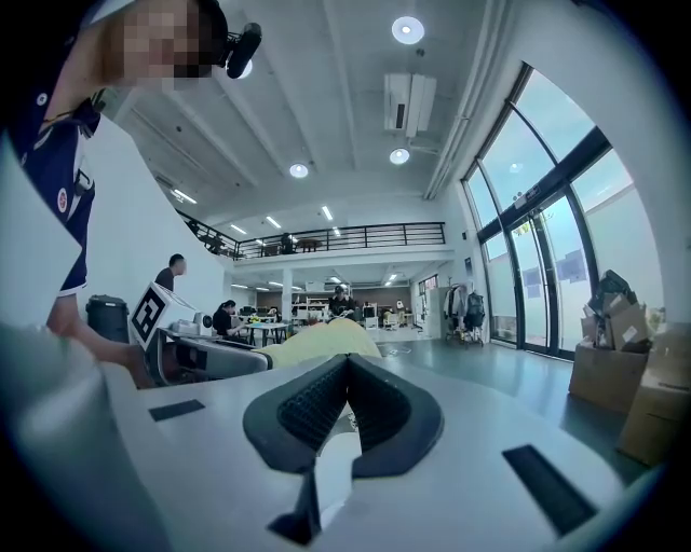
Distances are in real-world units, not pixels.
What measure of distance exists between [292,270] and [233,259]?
263.8 cm

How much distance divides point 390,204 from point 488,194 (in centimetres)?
298.7

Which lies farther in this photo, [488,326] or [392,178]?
[392,178]

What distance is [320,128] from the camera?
3.684 meters

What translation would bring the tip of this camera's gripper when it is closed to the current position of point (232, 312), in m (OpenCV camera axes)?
(-1.849, 0.547, 2.199)

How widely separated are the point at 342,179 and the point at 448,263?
14.543 feet

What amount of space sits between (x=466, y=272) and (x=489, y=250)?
0.809 metres

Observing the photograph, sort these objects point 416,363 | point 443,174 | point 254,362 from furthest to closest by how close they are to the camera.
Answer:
point 443,174 > point 416,363 > point 254,362

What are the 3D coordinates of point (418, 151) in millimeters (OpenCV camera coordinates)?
(2139, -3724, 3983)

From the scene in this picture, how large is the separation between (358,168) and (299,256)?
3.569 metres

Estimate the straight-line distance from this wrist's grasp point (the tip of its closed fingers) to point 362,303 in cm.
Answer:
676.9

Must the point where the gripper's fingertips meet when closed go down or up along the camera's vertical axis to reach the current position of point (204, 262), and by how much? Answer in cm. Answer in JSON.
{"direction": "up", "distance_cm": 32.8}

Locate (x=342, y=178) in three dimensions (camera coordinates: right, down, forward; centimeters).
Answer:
(-14.4, -329.3, 506.9)

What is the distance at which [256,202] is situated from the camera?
5.261m

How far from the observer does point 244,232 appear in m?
6.020

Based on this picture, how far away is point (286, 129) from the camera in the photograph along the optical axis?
143.14 inches

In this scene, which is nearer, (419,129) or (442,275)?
(419,129)

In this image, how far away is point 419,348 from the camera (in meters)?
3.561

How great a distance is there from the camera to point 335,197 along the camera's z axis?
503.6 centimetres

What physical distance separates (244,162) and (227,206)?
1989mm

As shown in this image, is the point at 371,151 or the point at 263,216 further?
the point at 263,216

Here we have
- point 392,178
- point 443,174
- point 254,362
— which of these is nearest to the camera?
point 254,362

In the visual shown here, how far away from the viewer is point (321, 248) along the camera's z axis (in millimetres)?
5383

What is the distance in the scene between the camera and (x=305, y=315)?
4711 mm

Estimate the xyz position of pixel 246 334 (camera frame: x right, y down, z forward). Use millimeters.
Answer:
(-2175, 1294, 3107)

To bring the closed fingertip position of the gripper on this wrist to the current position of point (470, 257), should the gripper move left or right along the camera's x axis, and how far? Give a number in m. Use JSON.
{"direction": "right", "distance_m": 3.126}

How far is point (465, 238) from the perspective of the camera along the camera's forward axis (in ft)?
12.063
